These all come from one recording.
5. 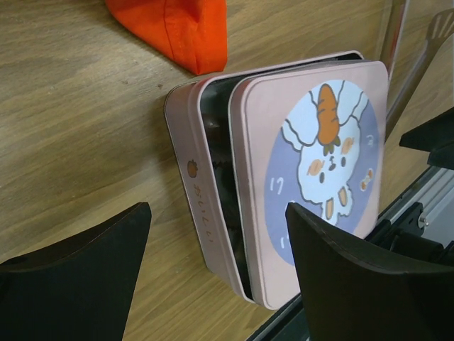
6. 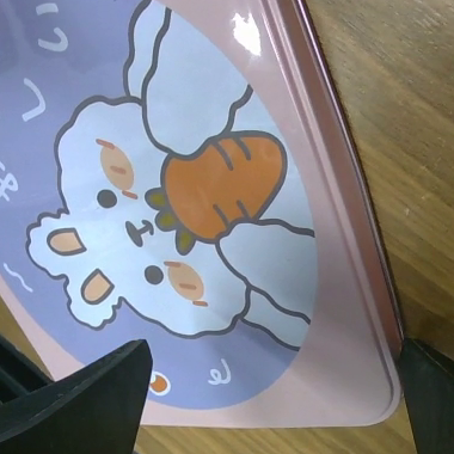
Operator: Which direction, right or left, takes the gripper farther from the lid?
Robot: right
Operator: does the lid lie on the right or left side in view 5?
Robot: right
